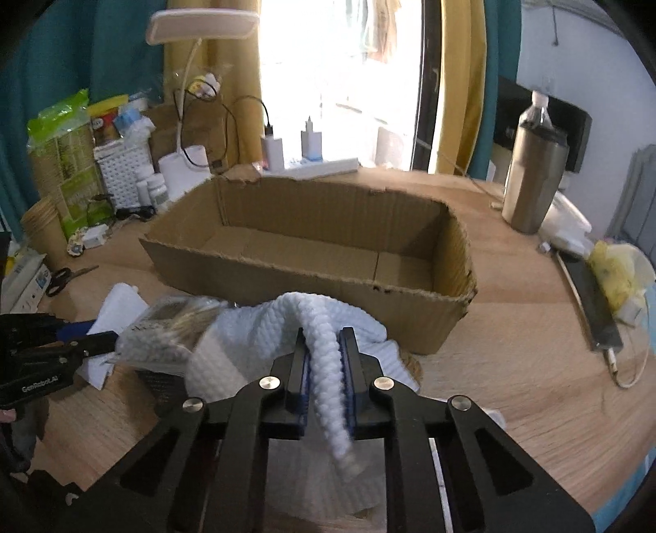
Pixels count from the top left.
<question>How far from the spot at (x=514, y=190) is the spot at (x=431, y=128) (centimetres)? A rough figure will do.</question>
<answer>99 centimetres</answer>
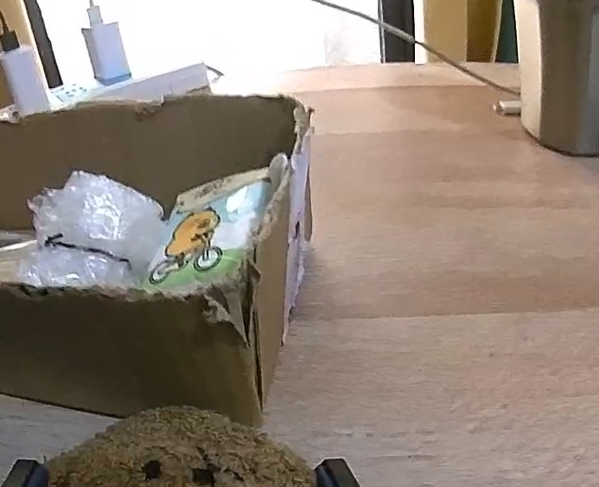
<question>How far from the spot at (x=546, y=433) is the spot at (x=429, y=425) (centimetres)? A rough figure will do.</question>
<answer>4 centimetres</answer>
